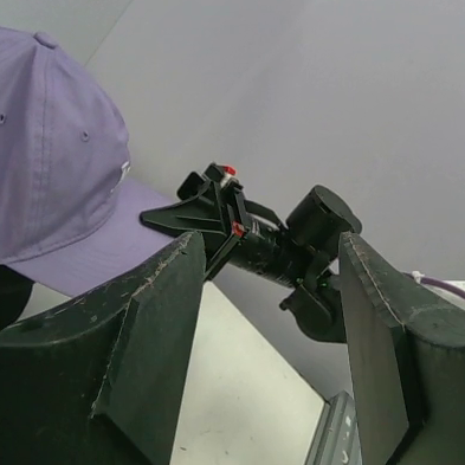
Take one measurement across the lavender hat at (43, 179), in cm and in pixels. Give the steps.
True size: about 17.7 cm
Edge pixels: (43, 33), (43, 283)
Apparent size = 283 - 33 = 250 px
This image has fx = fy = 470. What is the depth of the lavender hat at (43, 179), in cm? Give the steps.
Depth = focal length * true size / apparent size = 470 * 17.7 / 250 = 33.3 cm
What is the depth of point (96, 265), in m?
0.362
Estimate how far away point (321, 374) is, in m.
0.822
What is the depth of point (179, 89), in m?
0.798
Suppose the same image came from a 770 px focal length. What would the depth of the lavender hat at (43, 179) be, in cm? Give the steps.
Depth = focal length * true size / apparent size = 770 * 17.7 / 250 = 54.5 cm
